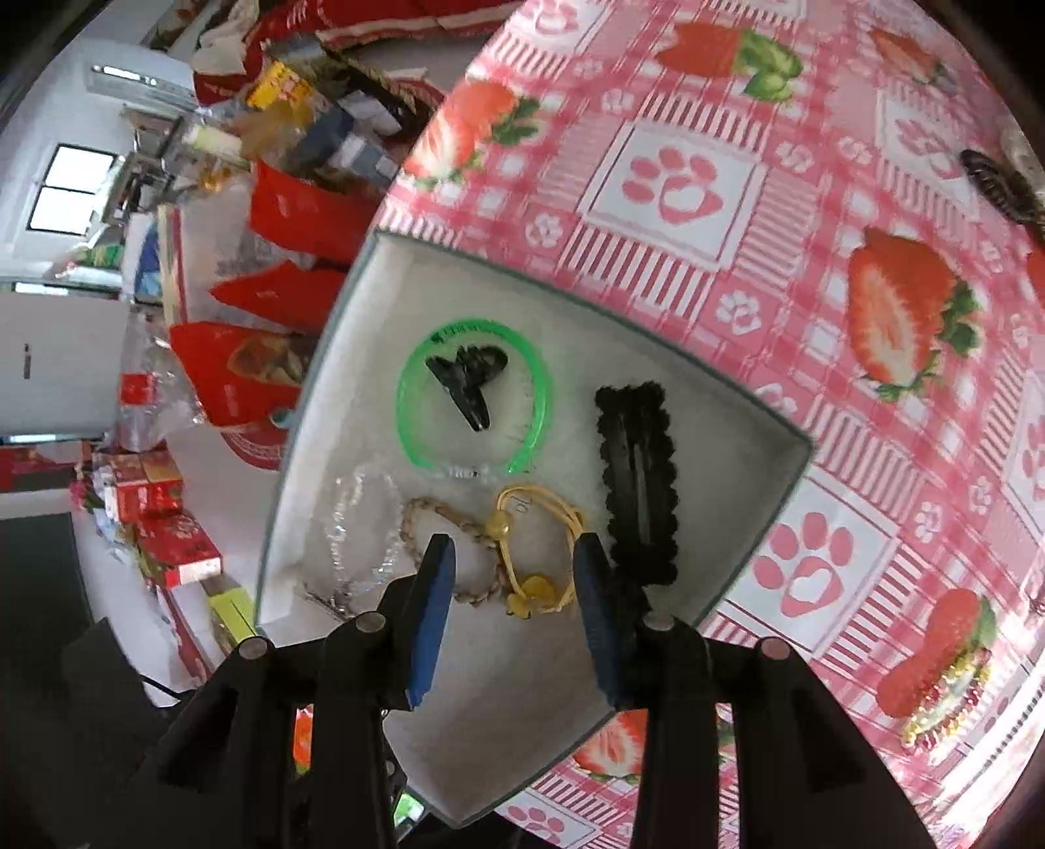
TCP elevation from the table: 4.7cm
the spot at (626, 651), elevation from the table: 9.1cm
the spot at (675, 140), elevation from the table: 0.0cm
